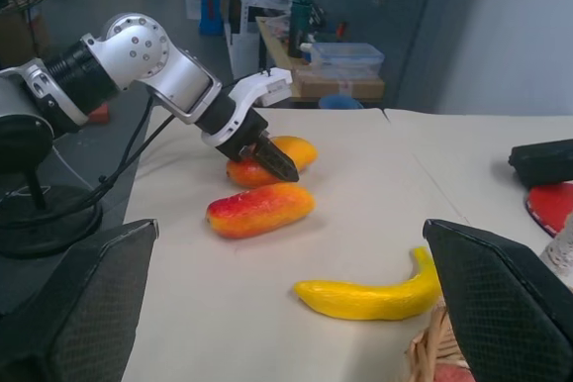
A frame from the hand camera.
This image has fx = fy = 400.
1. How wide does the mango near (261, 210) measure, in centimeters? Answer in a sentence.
The real-world width of the mango near (261, 210) is close to 4.4 cm.
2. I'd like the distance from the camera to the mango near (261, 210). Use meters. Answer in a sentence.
The range from the camera to the mango near (261, 210) is 0.390 m.
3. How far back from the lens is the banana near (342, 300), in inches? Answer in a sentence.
The distance between the lens and the banana near (342, 300) is 12.9 in.
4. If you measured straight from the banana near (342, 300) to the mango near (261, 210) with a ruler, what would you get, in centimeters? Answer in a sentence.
The real-world distance between the banana near (342, 300) and the mango near (261, 210) is approximately 11.8 cm.
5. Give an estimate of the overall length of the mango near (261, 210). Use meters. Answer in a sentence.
At its longest, the mango near (261, 210) measures roughly 0.109 m.
